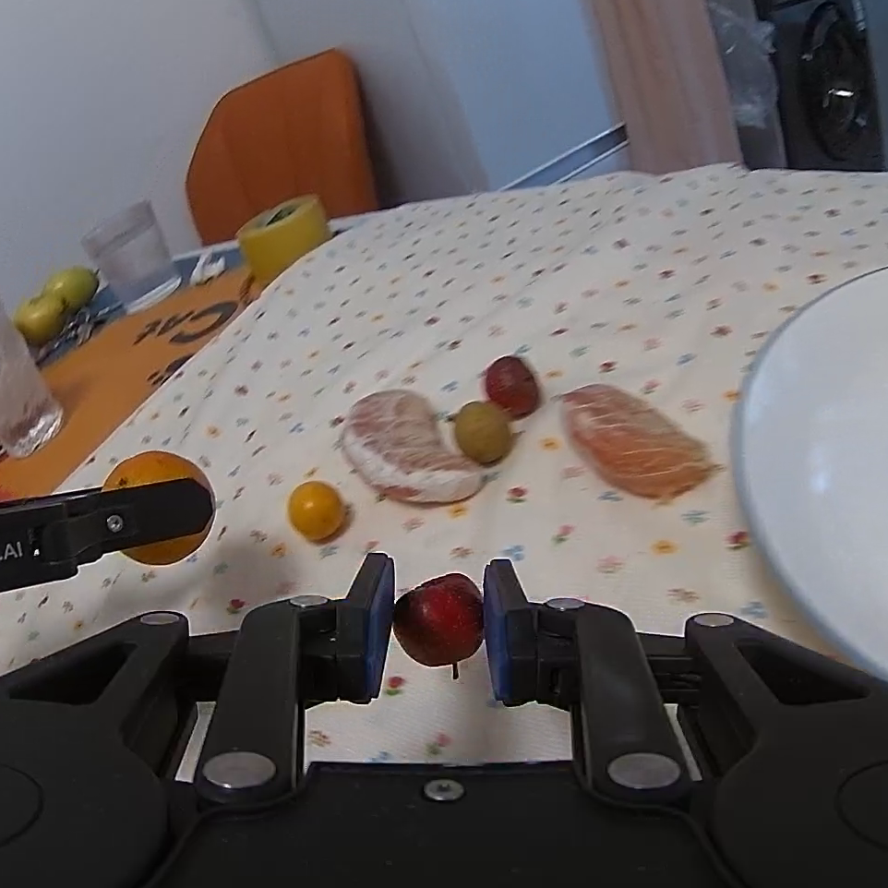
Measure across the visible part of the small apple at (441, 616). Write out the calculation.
True span: about 1.9 cm
Endpoints: (422, 665), (458, 574)
Span in the image = sqrt((458 - 422)^2 + (665 - 574)^2) = 98 px
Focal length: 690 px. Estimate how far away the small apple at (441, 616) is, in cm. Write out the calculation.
Distance from the camera = focal length * true span / span in the image = 690 * 1.9 / 98 = 13.4 cm
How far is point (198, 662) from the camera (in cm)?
8.5
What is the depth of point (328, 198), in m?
1.107
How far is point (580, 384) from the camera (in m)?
0.311
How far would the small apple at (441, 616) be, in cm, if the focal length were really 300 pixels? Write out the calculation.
Distance from the camera = focal length * true span / span in the image = 300 * 1.9 / 98 = 5.8 cm
